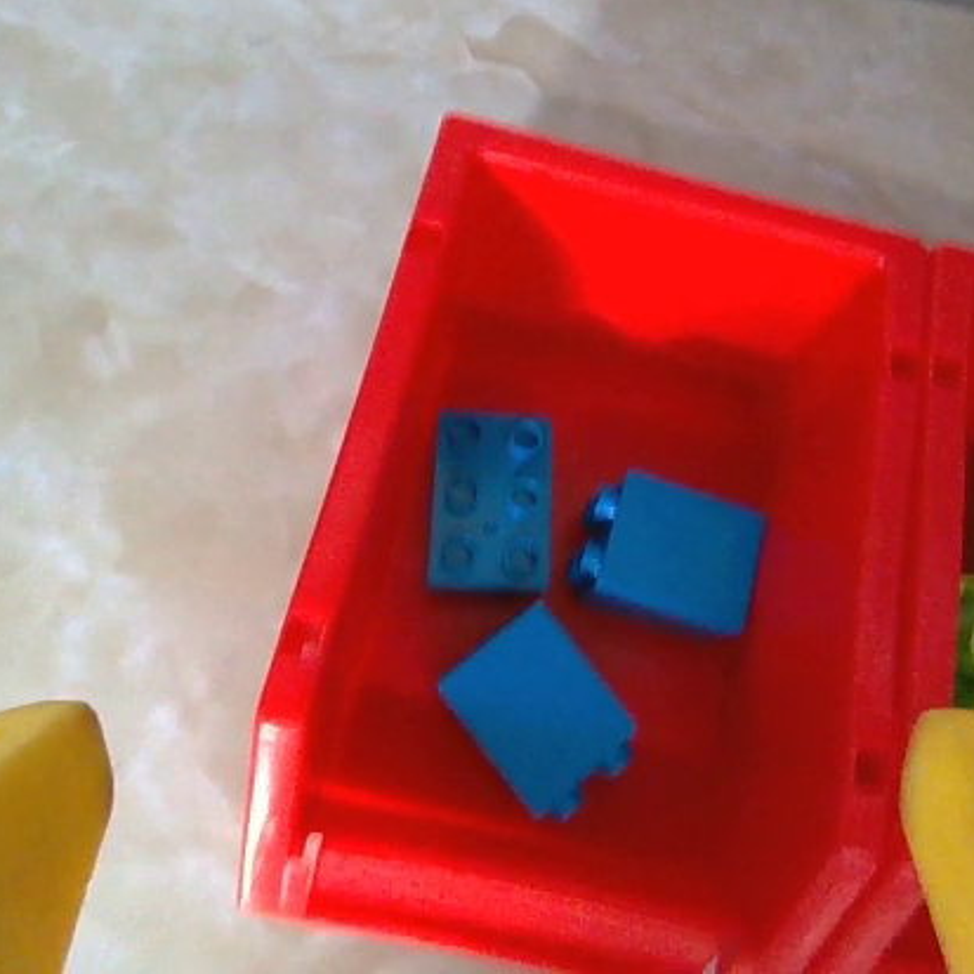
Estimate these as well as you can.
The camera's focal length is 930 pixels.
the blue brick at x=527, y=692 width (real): 1.3 inches.
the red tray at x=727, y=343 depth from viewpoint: 10.4 inches.
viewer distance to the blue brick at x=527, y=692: 8.6 inches.
